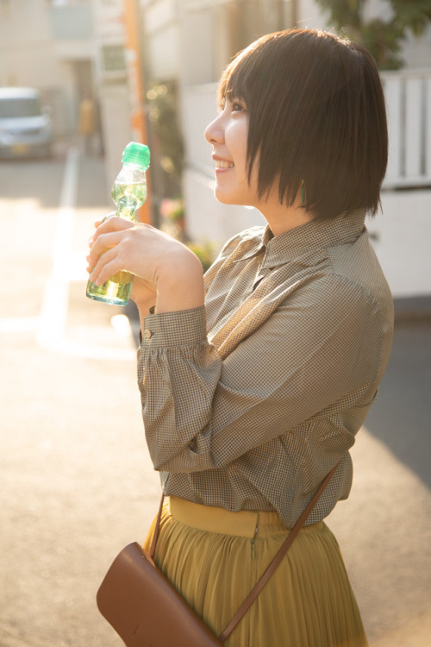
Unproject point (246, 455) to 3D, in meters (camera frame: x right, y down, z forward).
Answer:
(0.06, 0.24, 1.35)

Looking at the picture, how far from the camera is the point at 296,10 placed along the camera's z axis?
25.8 feet

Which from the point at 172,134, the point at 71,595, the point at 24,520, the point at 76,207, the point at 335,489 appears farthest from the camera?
the point at 76,207

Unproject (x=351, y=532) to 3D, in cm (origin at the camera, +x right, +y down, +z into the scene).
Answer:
(65, 100, 357)

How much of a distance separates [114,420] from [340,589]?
359 centimetres

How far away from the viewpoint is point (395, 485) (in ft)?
13.1

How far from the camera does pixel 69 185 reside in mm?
19172

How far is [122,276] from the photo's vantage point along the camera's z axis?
55.4 inches

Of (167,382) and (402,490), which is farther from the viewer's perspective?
(402,490)

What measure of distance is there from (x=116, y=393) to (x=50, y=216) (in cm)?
959

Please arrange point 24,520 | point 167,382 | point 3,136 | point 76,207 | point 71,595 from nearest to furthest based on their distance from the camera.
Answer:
point 167,382, point 71,595, point 24,520, point 76,207, point 3,136

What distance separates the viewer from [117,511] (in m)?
3.84

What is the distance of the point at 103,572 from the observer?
334 cm

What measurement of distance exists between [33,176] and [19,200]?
5.31 m

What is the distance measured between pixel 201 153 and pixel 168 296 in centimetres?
984

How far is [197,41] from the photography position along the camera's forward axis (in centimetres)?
1159

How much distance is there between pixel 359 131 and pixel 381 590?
2424 mm

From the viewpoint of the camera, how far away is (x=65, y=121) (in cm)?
3956

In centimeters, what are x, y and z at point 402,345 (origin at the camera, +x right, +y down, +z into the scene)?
(156, 18, 622)

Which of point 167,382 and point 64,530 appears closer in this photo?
point 167,382

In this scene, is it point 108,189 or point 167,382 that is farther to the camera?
point 108,189

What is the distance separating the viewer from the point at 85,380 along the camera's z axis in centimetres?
580

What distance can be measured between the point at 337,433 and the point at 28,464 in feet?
11.2
